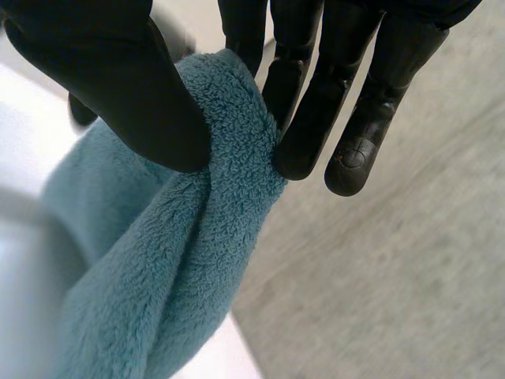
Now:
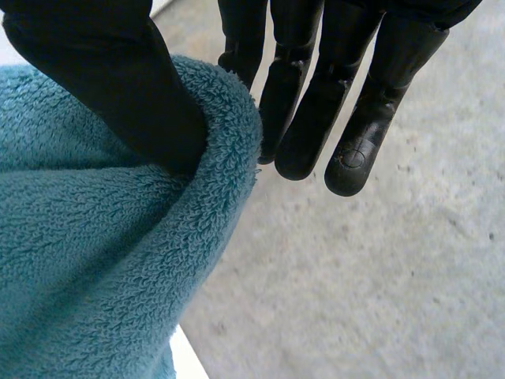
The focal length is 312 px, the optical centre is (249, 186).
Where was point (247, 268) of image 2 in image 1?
[328, 318]
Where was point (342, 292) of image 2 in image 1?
[435, 355]
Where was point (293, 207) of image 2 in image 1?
[377, 257]
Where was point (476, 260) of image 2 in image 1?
out of view
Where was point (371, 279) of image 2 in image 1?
[471, 344]
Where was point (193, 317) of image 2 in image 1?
[272, 365]
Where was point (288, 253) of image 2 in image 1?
[372, 305]
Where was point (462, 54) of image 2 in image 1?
out of view
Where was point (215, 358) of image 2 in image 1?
out of view
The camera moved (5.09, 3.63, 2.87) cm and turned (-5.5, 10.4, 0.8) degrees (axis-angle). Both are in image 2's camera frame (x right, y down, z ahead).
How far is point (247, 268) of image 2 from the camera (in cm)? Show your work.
Same point in image 1: (328, 318)
Lens distortion: small
Corrected for the turn = (328, 318) rotated by (5.5, -10.4, -0.8) degrees = (270, 280)
Parallax in x = 270 − 247 = 23 px
Pixels from centre = 270 − 249 = 21 px
Depth = (focal length × move right − pixels from centre × move ahead) ÷ parallax = (312 × 5.09 − 21 × 2.87) ÷ 23 = (1588.08 − 60.27) ÷ 23 = 1527.81 ÷ 23 = 66.4 cm
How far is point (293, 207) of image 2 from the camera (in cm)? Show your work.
Same point in image 1: (377, 257)
Lens distortion: small
Corrected for the turn = (377, 257) rotated by (5.5, -10.4, -0.8) degrees = (314, 222)
Parallax in x = 314 − 293 = 21 px
Pixels from centre = 314 − 249 = 65 px
Depth = (focal length × move right − pixels from centre × move ahead) ÷ parallax = (312 × 5.09 − 65 × 2.87) ÷ 21 = (1588.08 − 186.55) ÷ 21 = 1401.53 ÷ 21 = 66.7 cm
